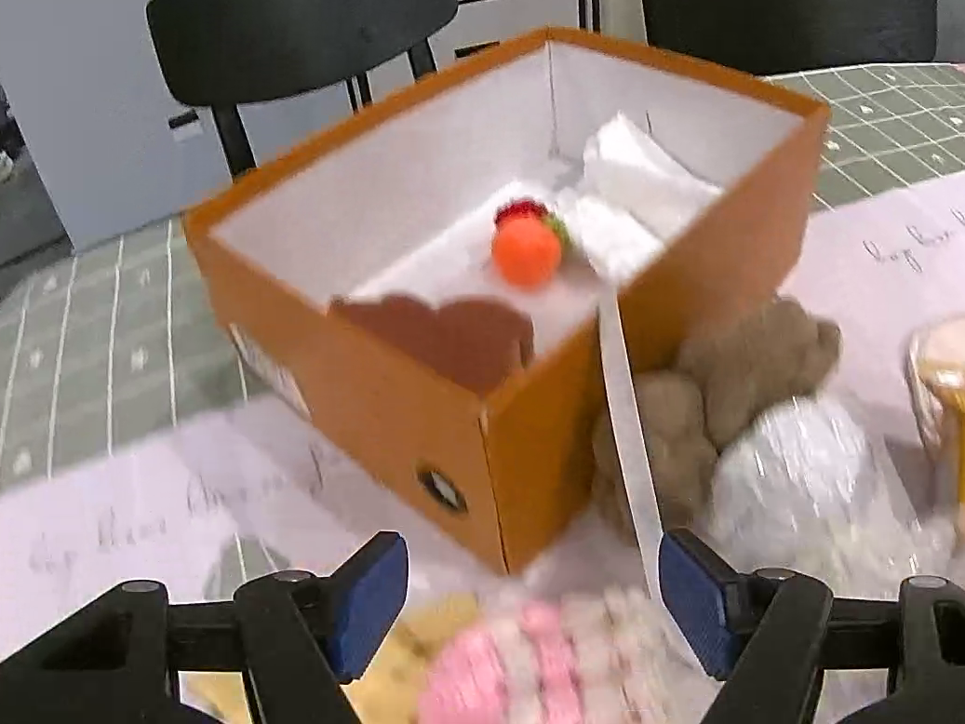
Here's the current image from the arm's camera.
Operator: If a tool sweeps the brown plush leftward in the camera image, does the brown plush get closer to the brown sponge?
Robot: Yes.
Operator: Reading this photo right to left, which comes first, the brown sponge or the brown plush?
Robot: The brown plush.
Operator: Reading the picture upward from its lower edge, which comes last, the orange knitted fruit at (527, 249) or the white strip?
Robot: The orange knitted fruit.
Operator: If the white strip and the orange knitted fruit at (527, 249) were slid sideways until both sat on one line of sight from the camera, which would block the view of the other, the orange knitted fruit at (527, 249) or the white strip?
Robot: The white strip.
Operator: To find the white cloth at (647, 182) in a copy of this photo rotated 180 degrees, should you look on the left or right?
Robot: Left.
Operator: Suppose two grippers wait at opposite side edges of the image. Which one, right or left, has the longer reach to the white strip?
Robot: Left.
